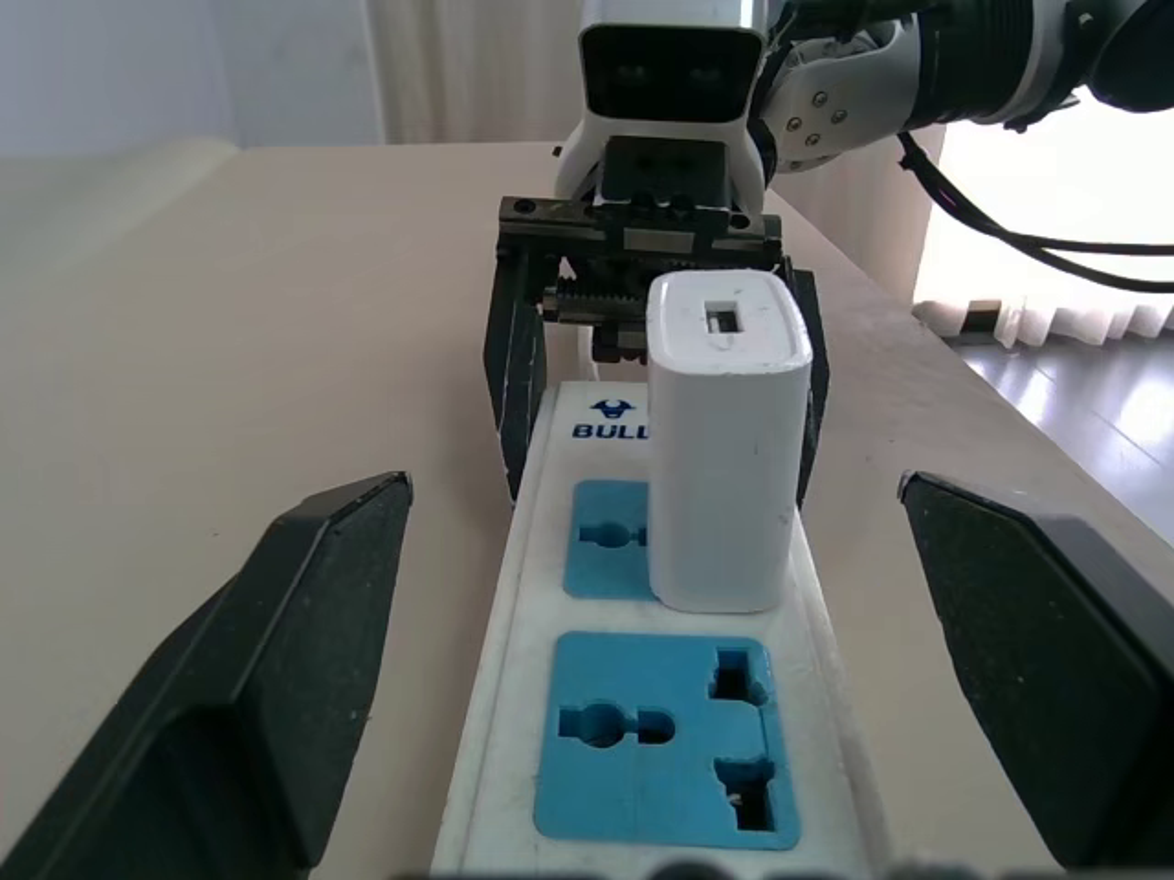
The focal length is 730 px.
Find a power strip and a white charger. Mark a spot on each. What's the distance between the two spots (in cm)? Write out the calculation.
Power strip: at (664, 736), depth ≈ 11.3 cm
White charger: at (729, 442), depth ≈ 11.2 cm
Gap in the image plane ≈ 4.7 cm
Depth gap = 11.3 - 11.2 = 0.1 cm
Distance = √(gap in the image plane² + depth gap²) = √(4.7² + 0.1²) = 4.7 cm
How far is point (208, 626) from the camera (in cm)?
6.4
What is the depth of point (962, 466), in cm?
22.9
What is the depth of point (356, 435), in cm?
24.7
